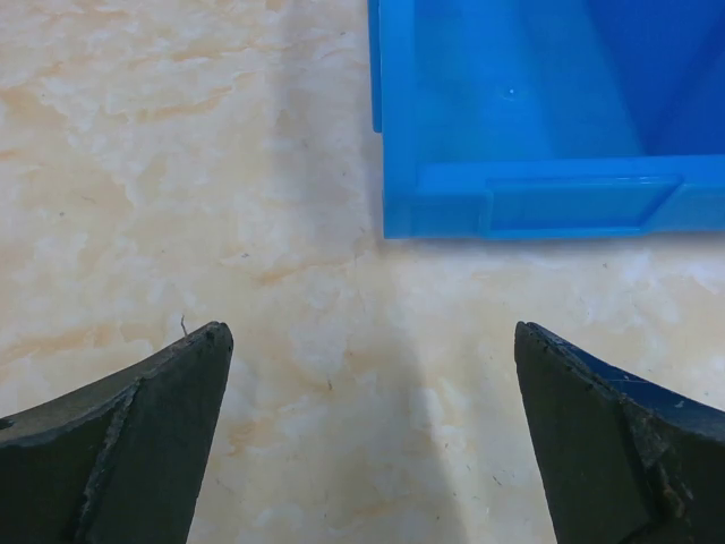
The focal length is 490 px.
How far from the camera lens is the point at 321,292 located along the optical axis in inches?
8.85

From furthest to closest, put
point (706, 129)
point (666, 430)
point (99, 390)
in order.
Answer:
1. point (706, 129)
2. point (99, 390)
3. point (666, 430)

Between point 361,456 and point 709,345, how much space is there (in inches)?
6.05

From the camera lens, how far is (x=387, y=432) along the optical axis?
0.192 m

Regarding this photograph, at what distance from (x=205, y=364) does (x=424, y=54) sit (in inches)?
9.66

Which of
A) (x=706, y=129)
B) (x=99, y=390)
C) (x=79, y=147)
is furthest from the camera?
(x=79, y=147)

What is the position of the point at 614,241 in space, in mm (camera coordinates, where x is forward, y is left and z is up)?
(231, -120, 14)

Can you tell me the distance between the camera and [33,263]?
9.47 inches

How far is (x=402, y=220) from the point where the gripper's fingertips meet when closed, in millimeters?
64

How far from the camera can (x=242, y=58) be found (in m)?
0.311

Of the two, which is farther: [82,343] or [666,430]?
[82,343]

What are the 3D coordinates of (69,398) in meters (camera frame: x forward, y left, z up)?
(0.089, 0.053, -0.023)

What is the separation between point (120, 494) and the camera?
86mm

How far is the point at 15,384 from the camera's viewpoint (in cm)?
21.0

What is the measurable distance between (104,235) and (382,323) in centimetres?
14.8

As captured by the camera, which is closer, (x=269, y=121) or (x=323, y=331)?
(x=323, y=331)

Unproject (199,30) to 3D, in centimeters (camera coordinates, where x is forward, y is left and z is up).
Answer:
(32.9, 10.9, 16.3)

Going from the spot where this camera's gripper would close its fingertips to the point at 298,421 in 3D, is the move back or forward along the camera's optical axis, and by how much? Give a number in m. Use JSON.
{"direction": "forward", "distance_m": 0.047}

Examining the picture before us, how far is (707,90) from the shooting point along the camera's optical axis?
0.204 meters

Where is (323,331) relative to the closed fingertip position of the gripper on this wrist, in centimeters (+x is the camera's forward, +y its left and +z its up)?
(6.6, 2.0, -0.7)

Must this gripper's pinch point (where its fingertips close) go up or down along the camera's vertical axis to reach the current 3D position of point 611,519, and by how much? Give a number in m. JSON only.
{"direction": "down", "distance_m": 0.026}

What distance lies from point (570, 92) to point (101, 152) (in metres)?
0.269

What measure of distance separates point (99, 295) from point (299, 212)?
0.335 ft

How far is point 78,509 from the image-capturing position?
74 millimetres

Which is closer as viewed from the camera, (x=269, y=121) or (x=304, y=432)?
(x=304, y=432)

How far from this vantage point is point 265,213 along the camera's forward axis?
9.81 inches

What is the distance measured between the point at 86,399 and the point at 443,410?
0.139 metres
